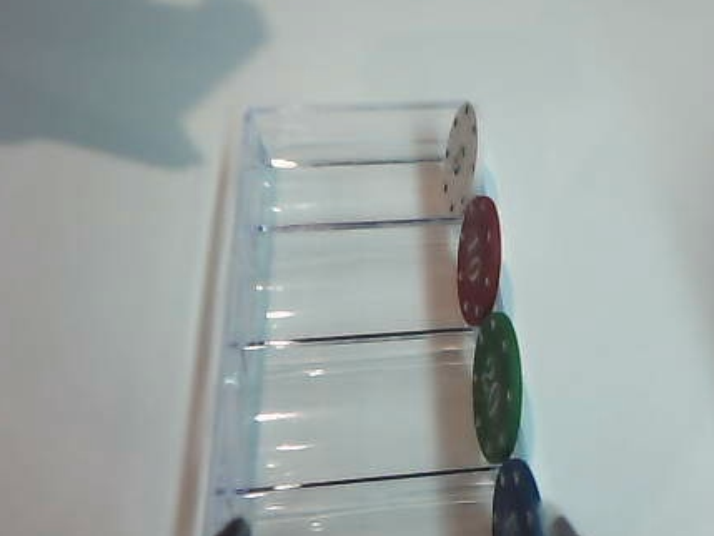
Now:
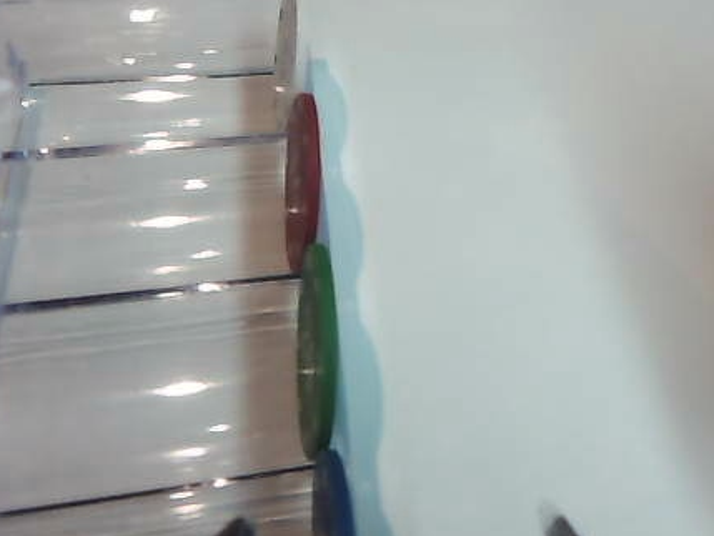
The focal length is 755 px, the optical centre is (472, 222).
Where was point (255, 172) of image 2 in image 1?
[432, 243]
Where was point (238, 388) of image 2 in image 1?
[431, 407]
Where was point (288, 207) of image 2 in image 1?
[462, 274]
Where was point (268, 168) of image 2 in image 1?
[441, 239]
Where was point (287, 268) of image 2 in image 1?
[463, 322]
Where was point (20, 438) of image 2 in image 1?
[288, 434]
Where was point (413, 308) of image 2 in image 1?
[552, 355]
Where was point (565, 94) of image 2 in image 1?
[667, 183]
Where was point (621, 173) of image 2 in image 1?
[712, 253]
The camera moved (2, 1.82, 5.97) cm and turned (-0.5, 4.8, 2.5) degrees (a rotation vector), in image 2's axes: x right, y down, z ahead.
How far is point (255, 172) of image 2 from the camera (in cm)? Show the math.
In image 1: (432, 243)
Lens distortion: small
Corrected for the turn = (432, 243) rotated by (0.5, -4.8, -2.5) degrees = (369, 240)
Disparity in x = 369 − 255 = 114 px
Pixels from centre = 369 − 472 = -103 px
Depth = (focal length × move right − pixels from centre × move ahead) / disparity = (755 × 2 − (-103) × 5.97) / 114 = (1510 − (-614.91)) / 114 = 2124.91 / 114 = 18.6 cm
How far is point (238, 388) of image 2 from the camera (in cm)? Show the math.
In image 1: (431, 407)
Lens distortion: small
Corrected for the turn = (431, 407) rotated by (0.5, -4.8, -2.5) degrees = (375, 404)
Disparity in x = 375 − 238 = 137 px
Pixels from centre = 375 − 472 = -97 px
Depth = (focal length × move right − pixels from centre × move ahead) / disparity = (755 × 2 − (-97) × 5.97) / 137 = (1510 − (-579.09)) / 137 = 2089.09 / 137 = 15.2 cm
